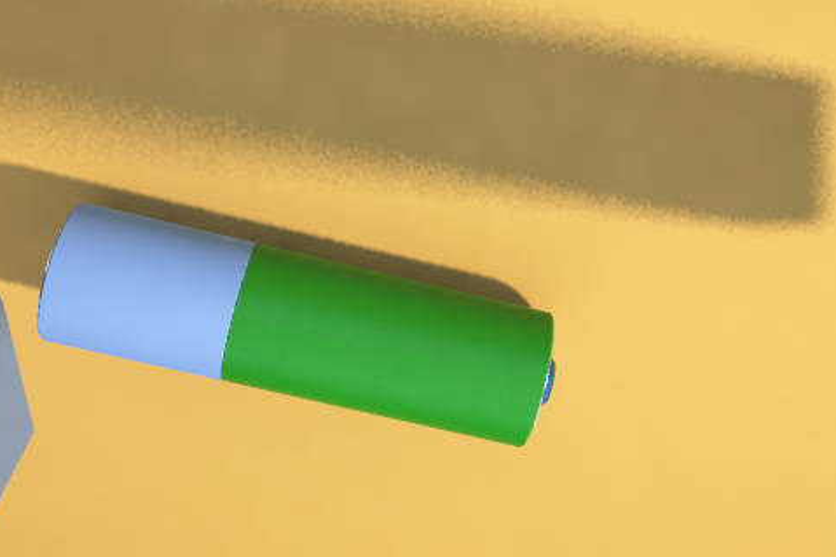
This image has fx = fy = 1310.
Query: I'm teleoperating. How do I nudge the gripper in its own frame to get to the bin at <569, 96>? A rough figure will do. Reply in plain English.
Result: For the tool tip to get to the bin, move it 2 millimeters to the right, 12 millimeters up and 27 millimeters forward.
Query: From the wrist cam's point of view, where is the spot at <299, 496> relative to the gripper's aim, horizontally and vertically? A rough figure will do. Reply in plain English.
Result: The in-plane displacement between the gripper axis and the spot at <299, 496> amounts to 29 millimeters to the left and 39 millimeters down.
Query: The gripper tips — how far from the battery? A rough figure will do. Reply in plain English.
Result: From the fingertips, the distance to the battery comes to 29 millimeters.
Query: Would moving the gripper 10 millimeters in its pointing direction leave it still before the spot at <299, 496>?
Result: Yes
